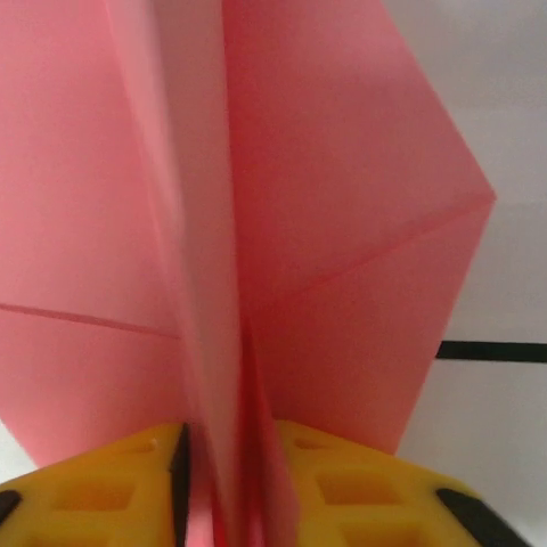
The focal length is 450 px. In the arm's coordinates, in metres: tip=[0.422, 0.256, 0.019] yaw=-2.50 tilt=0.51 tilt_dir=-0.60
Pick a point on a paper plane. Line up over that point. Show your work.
Paper plane: pixel (67, 228)
Going straight down, the gripper lands at: (224, 444)
Gap right in the picture ≈ -0.033 m
Gap up in the picture ≈ 0.046 m
Picture right, in the arm's axes = (cos(yaw), sin(yaw)) = (cos(-2.50), sin(-2.50)) = (-0.801, -0.598)
Picture up, in the arm's axes = (-sin(yaw), cos(yaw)) = (0.598, -0.801)
Move = gap right × picture right + gap up × picture up = -0.033 × (-0.801, -0.598) + 0.046 × (0.598, -0.801) = (0.054, -0.017) m
New position = tip + move = (0.422, 0.256) + (0.054, -0.017) = (0.476, 0.239) m
Length of the move = √(0.054² + (-0.017)²) = 0.057 m
Lined up before moving (within 0.02 m)? 0.057 ≥ 0.02, so no
